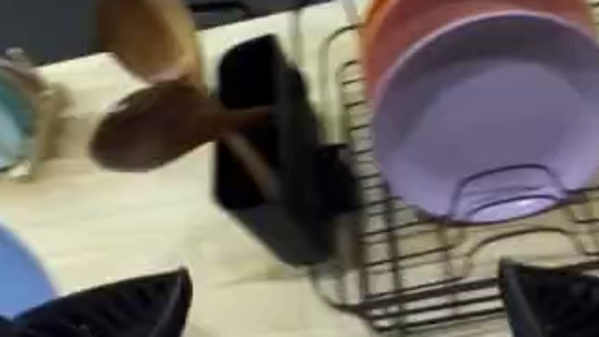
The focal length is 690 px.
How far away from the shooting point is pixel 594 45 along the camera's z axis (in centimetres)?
43.3

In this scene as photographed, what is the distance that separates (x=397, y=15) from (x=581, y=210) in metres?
0.204

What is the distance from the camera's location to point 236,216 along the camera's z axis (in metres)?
0.456

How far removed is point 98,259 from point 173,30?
0.824 feet

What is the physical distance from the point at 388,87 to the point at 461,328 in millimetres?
185

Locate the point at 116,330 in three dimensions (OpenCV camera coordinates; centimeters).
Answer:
(-4.2, 3.8, 15.9)

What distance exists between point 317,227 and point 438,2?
0.590ft

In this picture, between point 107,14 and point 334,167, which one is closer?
point 107,14

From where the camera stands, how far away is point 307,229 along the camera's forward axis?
1.575 feet

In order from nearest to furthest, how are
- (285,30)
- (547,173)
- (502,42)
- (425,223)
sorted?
(502,42)
(547,173)
(425,223)
(285,30)

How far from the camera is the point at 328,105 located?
65.3 centimetres

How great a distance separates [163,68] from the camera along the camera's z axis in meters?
0.486

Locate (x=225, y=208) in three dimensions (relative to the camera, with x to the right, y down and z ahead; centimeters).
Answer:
(-4.9, 2.7, 46.2)

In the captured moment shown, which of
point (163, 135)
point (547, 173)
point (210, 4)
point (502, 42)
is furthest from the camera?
point (210, 4)

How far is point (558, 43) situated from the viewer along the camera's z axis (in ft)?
1.458

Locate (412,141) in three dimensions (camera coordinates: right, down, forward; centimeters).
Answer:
(8.3, -2.0, 50.0)

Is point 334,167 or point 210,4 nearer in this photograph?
point 334,167

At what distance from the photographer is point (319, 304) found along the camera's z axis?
53.8 cm

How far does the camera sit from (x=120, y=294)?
0.168m

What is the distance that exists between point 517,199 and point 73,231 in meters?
0.407

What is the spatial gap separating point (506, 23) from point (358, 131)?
208mm

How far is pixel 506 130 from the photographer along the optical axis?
493 millimetres

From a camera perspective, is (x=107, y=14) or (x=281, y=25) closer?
(x=107, y=14)
